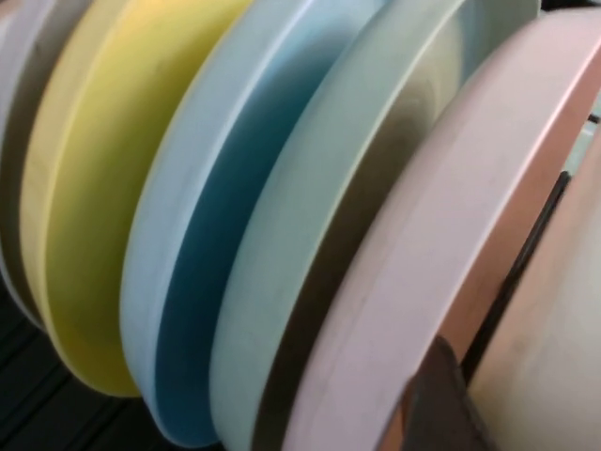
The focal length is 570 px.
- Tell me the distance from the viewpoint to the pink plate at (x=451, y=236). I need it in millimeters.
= 99
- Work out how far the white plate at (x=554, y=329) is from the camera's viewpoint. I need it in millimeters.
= 97
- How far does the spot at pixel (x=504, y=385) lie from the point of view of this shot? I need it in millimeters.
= 98
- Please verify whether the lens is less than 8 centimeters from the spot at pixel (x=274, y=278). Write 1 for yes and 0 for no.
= 0
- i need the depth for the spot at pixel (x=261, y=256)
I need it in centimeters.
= 11.3
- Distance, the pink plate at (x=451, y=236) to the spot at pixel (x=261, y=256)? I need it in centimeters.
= 3.7
